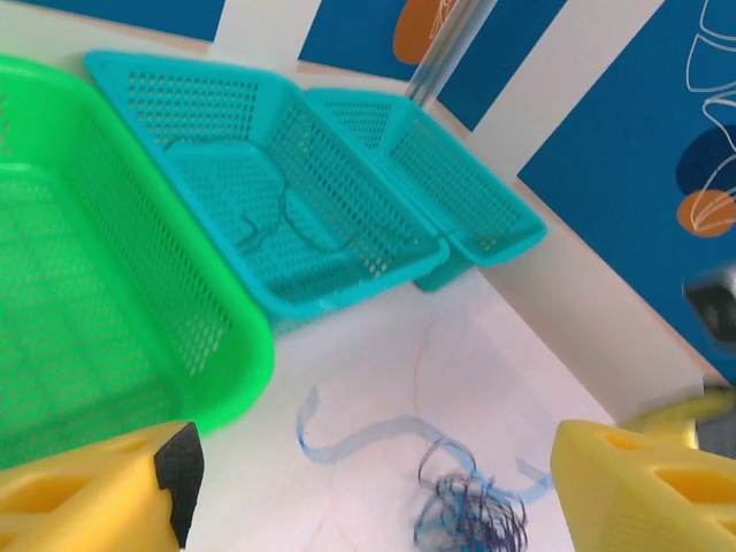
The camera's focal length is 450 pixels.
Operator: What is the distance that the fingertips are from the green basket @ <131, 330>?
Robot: Around 33.7 centimeters to the green basket @ <131, 330>.
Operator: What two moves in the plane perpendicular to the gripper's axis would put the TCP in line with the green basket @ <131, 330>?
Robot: Move 19.7 centimeters left and 12.8 centimeters down.
